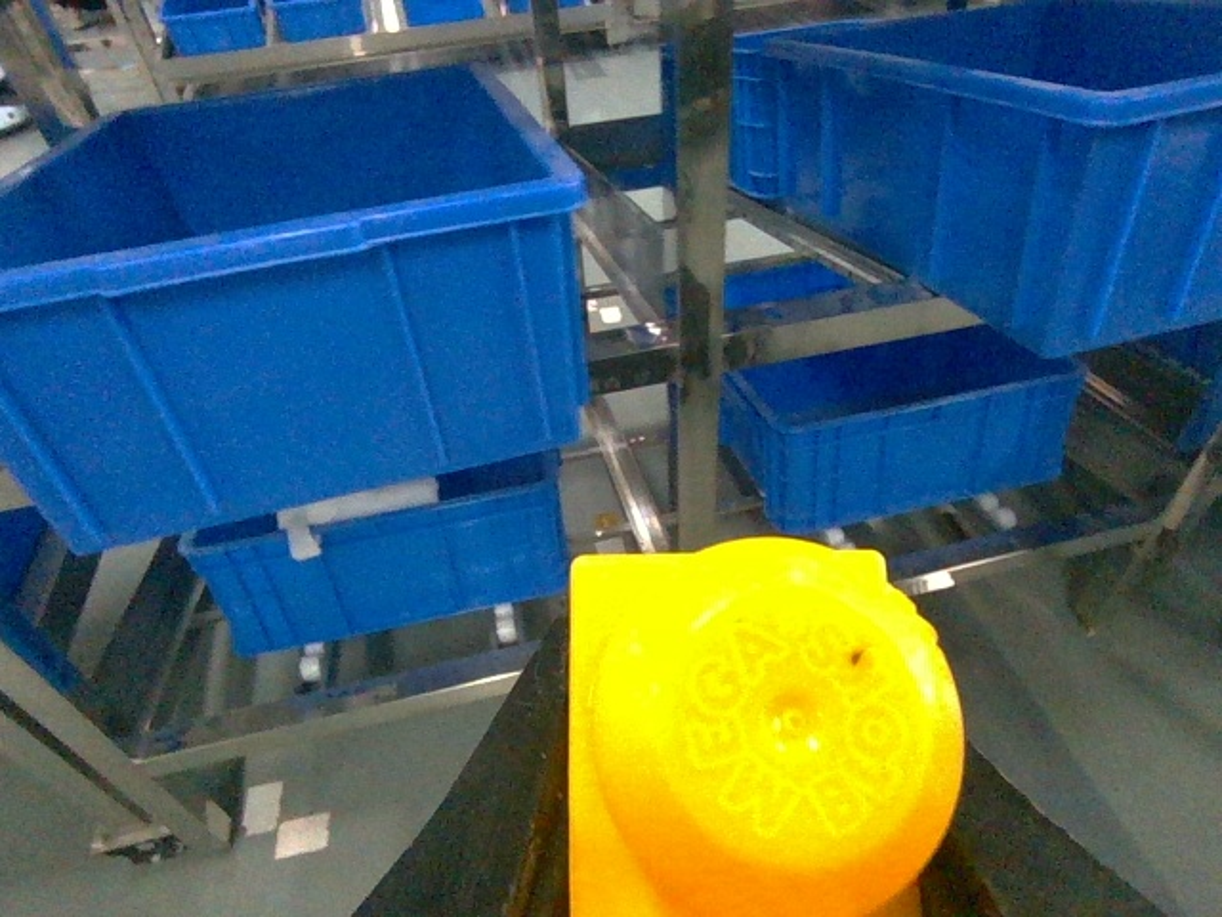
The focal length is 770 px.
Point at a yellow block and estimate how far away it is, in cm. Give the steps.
Position in the image: (764, 736)
Edges: (569, 726), (963, 726)
Span in the image = 963 - 569 = 394 px
Real span ≈ 3.5 cm
Depth = focal length × real span / span in the image = 770 × 3.5 / 394 = 6.8 cm
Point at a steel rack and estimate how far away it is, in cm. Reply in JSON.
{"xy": [705, 289], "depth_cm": 61.7}
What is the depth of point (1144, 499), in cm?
103.7
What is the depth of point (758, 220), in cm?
98.8
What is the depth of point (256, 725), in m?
0.88
